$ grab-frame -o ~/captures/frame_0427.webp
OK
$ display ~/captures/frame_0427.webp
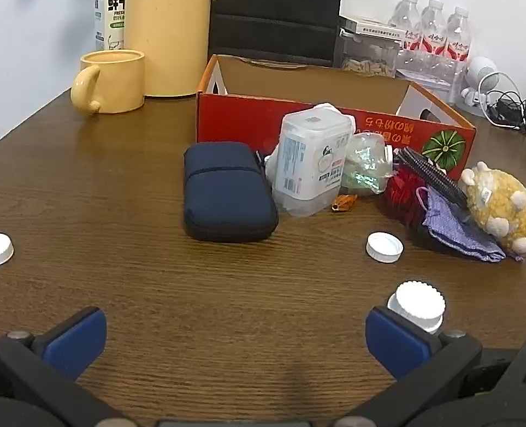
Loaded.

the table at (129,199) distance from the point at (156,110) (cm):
25.0
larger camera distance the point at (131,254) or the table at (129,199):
table at (129,199)
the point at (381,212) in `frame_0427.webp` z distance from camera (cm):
38.0
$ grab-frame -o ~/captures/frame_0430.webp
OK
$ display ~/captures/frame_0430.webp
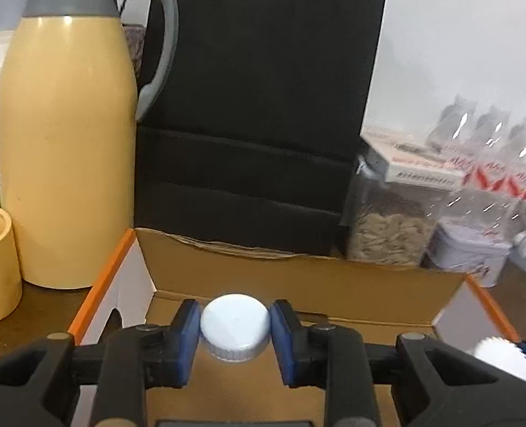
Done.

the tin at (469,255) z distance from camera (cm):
47.1
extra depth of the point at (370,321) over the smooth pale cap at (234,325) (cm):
25.4
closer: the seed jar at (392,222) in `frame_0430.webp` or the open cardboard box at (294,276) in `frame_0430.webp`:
open cardboard box
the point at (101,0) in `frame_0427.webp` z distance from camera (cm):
60.3
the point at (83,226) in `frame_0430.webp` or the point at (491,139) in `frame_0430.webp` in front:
point at (83,226) in `frame_0430.webp`
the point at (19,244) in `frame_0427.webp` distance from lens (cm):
27.8
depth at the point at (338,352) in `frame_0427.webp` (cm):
23.3
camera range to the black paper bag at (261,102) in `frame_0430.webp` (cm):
43.4
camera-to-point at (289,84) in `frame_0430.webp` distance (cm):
42.3
